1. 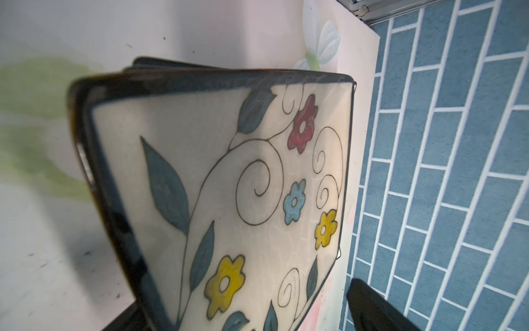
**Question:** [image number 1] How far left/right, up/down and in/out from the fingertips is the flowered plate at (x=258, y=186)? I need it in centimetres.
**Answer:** right by 0.2cm, up by 3.0cm, forward by 4.5cm

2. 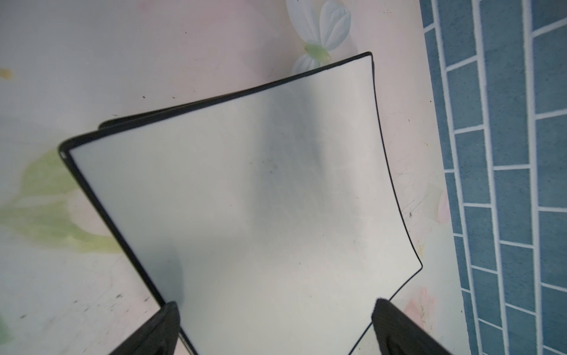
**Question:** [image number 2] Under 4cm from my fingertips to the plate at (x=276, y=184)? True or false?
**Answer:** false

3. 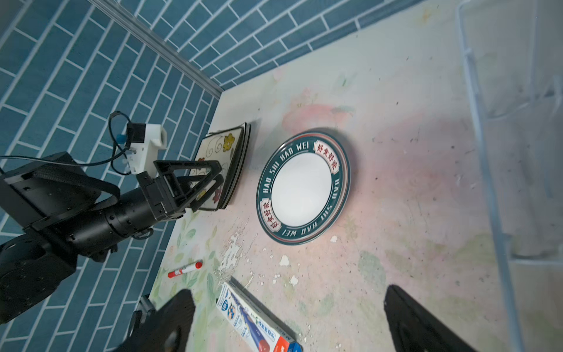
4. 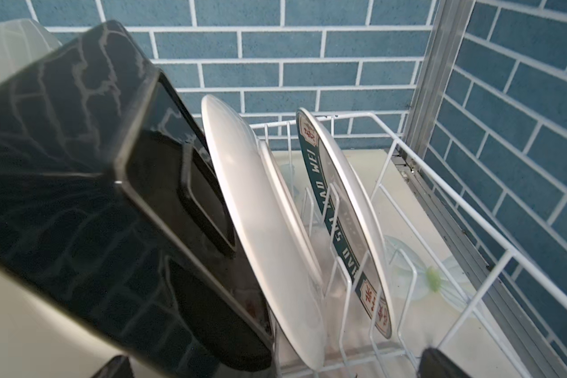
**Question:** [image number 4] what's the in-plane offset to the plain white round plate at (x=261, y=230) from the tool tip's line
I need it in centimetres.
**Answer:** left by 0.2cm, up by 0.5cm

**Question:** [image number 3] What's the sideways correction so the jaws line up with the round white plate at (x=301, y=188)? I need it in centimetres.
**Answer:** right by 3.4cm

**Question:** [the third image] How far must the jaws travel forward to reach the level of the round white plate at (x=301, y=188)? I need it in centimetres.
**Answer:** 27.6cm

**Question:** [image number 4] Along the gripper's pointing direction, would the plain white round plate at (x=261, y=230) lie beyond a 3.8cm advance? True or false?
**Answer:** true

